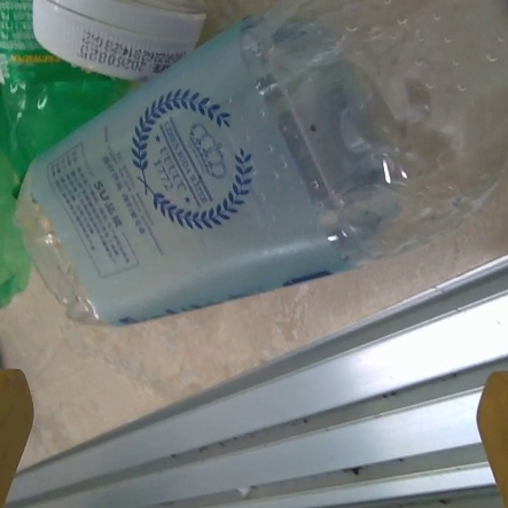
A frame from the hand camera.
To narrow the gap between the pale blue label at [188, 202] and the aluminium rail at [415, 348] by nudging only the aluminium rail at [415, 348], which side of the aluminium rail at [415, 348] do you touch, right or left, in the camera's view?
Options: left | right
right
To check whether a tray fits between them, you run a ruler from the aluminium rail at [415, 348] toward the pale blue label at [188, 202]. Which way in the picture does it point, left or right?
Options: right | left
left
In standard image coordinates, where y grows downward, which of the pale blue label at [188, 202] or the aluminium rail at [415, 348] has the larger y value?
Options: the aluminium rail | the pale blue label
the aluminium rail
